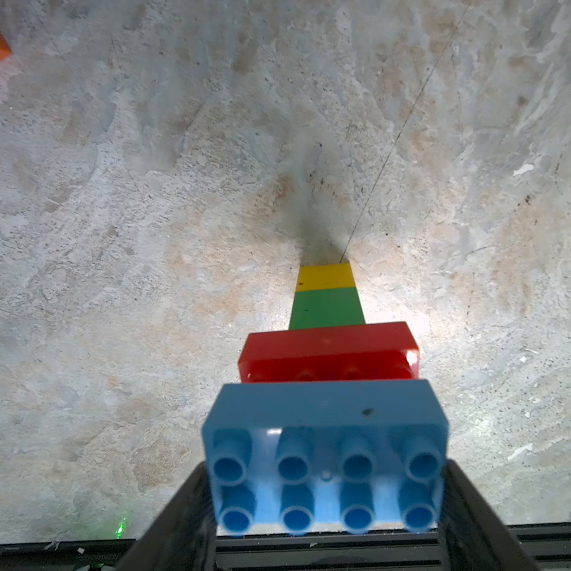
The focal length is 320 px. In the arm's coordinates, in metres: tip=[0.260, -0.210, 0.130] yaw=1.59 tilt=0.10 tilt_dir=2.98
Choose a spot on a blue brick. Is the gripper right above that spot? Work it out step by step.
Blue brick: at (323, 434)
Spot straight below the gripper: (327, 473)
Error right in the picture ≈ -0.002 m
Error up in the picture ≈ 0.020 m
Picture right, in the arm's axes = (cos(yaw), sin(yaw)) = (cos(1.59), sin(1.59)) = (-0.019, 1.000)
Picture up, in the arm's axes = (-sin(yaw), cos(yaw)) = (-1.000, -0.019)
Move = error right · picture right + error up · picture up = -0.002 · (-0.019, 1.000) + 0.020 · (-1.000, -0.019) = (-0.020, -0.002) m
Goal = tip + move = (0.260, -0.210) + (-0.020, -0.002) = (0.240, -0.212) m
Length of the move = √((-0.020)² + (-0.002)²) = 0.02010 m
Lined up (within 0.02 m)? 0.02010 ≥ 0.02, so no
